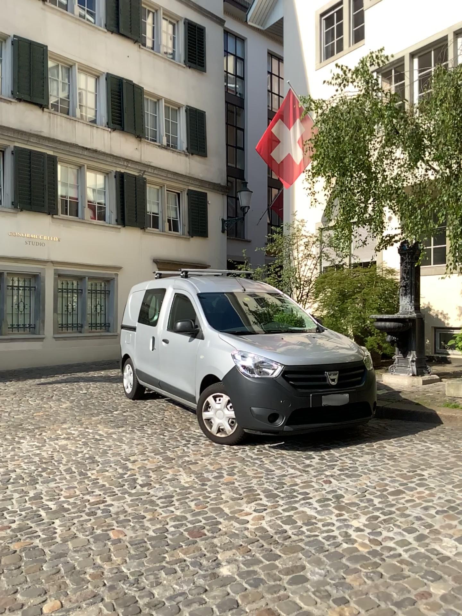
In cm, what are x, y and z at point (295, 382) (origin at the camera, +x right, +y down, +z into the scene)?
(61, 73, 489)

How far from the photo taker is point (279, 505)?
11.1ft

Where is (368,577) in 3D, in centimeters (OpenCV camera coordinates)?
(66, 132, 250)

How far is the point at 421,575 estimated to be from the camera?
8.20 feet

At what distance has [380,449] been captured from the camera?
4523mm

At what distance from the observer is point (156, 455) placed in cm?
455

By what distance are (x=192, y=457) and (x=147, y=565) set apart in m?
1.80

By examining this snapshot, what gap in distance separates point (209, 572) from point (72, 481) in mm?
1670

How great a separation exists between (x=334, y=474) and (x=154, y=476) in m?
1.40

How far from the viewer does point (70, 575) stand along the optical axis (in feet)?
8.57

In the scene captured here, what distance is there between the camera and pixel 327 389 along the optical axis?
4.98 meters

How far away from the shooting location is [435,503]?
3340mm

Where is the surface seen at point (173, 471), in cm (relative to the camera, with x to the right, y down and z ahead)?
(-47, 133, 411)

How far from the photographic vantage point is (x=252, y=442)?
16.1 ft

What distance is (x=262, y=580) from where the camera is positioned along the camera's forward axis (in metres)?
2.51
